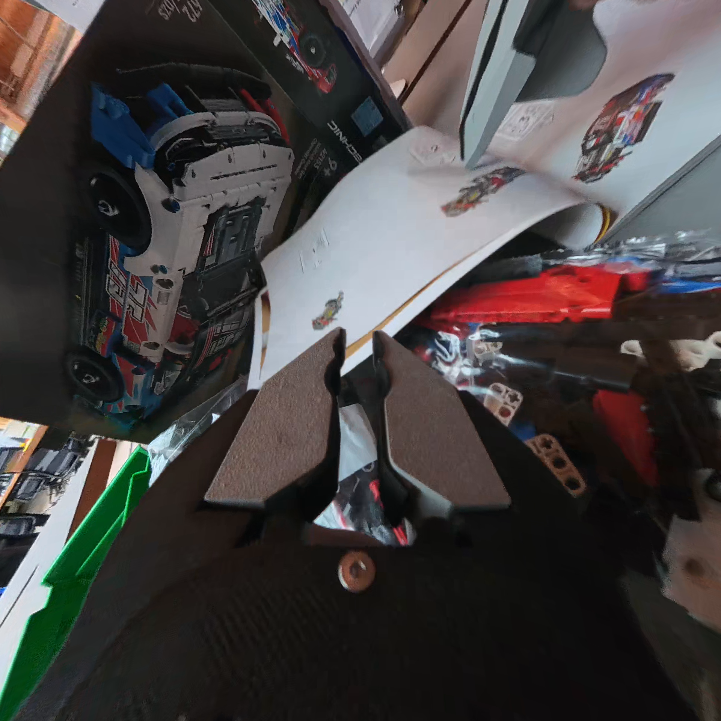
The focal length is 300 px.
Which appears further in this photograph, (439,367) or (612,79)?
(612,79)

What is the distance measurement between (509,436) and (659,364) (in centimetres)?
8.0

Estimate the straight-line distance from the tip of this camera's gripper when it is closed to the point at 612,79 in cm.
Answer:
25.0

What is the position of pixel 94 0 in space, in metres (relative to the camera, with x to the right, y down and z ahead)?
(-0.316, -0.428, 0.360)

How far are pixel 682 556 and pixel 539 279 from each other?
4.64 inches

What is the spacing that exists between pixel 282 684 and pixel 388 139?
1.389 ft

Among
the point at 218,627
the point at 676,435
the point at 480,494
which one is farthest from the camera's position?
the point at 676,435

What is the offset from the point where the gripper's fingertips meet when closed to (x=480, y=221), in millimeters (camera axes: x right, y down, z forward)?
(69, -65, 22)

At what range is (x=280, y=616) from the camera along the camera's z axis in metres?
0.045

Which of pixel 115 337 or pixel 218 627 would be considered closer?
pixel 218 627

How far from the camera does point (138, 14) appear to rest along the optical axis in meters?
0.229

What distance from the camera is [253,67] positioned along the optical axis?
280 millimetres

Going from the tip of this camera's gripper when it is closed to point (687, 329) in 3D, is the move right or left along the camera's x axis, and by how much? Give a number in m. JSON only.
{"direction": "right", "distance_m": 0.120}

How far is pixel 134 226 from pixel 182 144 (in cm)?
8.4

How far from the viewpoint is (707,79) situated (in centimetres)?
16.4

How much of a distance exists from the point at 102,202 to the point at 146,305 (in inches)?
3.42

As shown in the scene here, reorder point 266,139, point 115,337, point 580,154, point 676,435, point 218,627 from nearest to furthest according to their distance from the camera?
point 218,627, point 676,435, point 580,154, point 115,337, point 266,139

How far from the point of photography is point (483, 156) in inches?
8.56

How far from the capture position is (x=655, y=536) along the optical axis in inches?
3.85

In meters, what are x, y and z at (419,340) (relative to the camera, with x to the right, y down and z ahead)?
(0.038, -0.013, 0.196)

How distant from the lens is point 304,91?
0.986ft

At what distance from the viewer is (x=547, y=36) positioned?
0.466 feet

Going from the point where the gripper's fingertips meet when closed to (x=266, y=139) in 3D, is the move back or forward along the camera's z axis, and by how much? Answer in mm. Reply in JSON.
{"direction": "forward", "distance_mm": 152}

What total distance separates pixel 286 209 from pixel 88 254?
0.185m

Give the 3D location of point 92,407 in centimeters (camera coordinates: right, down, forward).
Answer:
(-24.9, 4.4, 28.1)

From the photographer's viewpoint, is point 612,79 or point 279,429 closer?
point 279,429

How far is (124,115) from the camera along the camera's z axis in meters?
0.241
